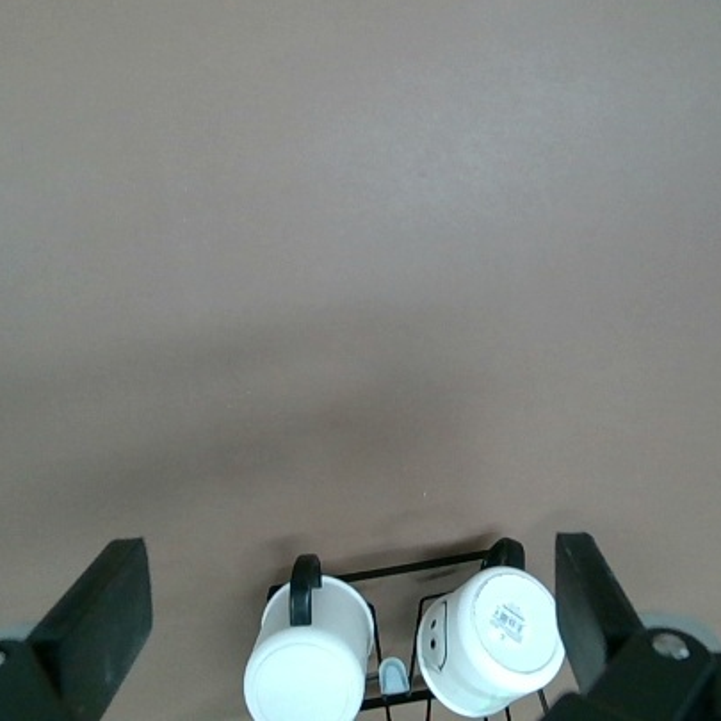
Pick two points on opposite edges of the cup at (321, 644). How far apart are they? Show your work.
Real size ≈ 8.5 cm
Edge pixels: (261, 633), (369, 653)
Size in the image = √((369 − 261)² + (653 − 633)²) = 110 px
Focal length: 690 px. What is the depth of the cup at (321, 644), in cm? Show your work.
Distance = focal length × real size ÷ size in the image = 690 × 8.5 ÷ 110 = 53.3 cm
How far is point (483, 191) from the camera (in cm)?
60.2
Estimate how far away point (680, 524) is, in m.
0.64
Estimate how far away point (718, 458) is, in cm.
63.4
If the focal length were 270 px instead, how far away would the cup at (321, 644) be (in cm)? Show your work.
Distance = focal length × real size ÷ size in the image = 270 × 8.5 ÷ 110 = 20.9 cm
